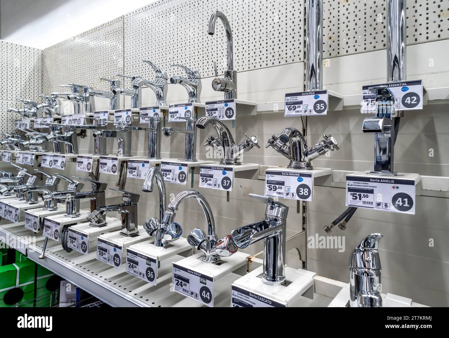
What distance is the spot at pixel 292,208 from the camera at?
94.5 cm

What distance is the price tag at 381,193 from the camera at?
61.4 cm

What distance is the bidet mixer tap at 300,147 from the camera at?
79.4 cm

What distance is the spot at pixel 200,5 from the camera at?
113.2 cm

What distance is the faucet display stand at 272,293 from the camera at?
68.5 cm

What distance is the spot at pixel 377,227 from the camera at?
82.9 cm

